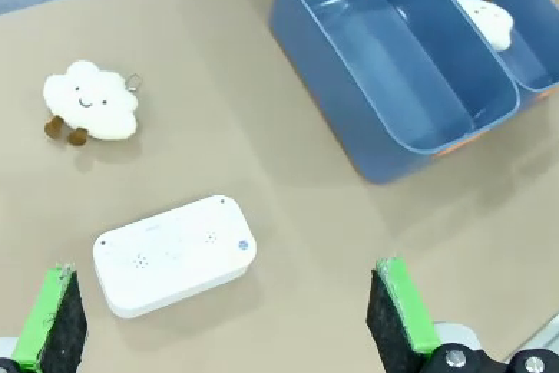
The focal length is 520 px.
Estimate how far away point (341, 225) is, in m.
0.52
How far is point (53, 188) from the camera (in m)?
0.49
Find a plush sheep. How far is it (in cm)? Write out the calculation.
Pixel: (89, 101)
Opposite edges: (46, 104), (137, 101)
Size in the image = √((137 - 46)² + (104 - 101)²) = 91 px
Actual size ≈ 9.2 cm
Distance from the camera = focal length · actual size / size in the image = 520 · 9.2 / 91 = 52.6 cm
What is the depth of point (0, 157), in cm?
49.5
